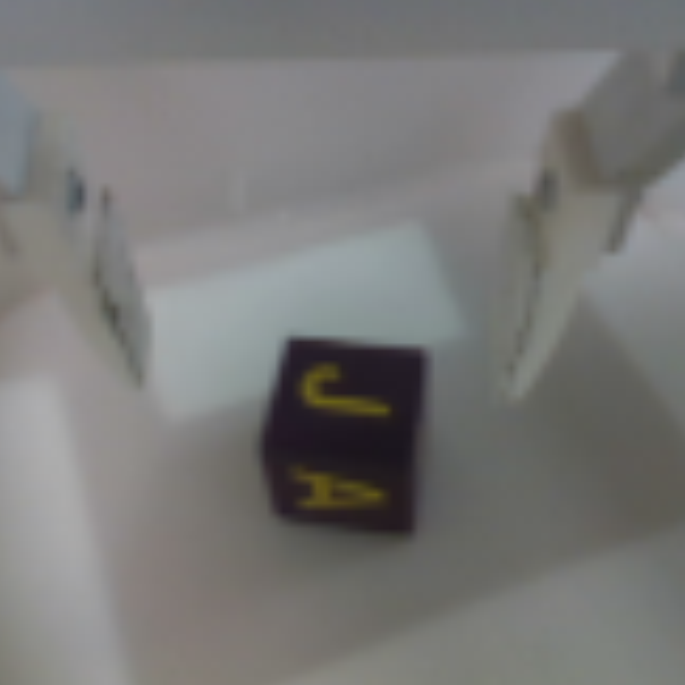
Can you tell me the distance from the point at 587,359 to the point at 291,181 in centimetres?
11.0

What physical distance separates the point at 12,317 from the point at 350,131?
118 millimetres

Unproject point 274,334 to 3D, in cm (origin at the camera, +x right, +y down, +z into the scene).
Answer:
(-2.0, -0.2, 25.9)

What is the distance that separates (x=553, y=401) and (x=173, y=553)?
0.107 metres

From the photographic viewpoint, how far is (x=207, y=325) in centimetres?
26.2

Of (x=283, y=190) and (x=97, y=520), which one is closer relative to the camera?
(x=97, y=520)

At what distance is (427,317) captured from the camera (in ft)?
0.857

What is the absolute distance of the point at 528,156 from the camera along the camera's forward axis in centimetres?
30.7

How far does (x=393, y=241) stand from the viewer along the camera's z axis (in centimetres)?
28.2

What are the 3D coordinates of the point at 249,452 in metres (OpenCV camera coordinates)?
(-0.024, 0.029, 0.234)

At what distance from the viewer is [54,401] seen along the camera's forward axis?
246 millimetres

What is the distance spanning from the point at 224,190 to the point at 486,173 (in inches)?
3.50

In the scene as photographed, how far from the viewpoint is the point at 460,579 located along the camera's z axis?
210 mm

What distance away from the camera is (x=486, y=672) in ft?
0.644

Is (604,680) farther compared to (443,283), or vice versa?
(443,283)

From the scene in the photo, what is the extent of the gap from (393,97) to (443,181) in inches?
1.41

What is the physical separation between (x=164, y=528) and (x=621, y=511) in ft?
0.370

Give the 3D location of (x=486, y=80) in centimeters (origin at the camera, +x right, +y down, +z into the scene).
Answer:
(4.6, -8.3, 28.4)

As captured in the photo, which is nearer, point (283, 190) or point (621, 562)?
point (621, 562)

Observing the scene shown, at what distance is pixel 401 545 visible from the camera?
21.5 centimetres

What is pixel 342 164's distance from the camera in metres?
0.290
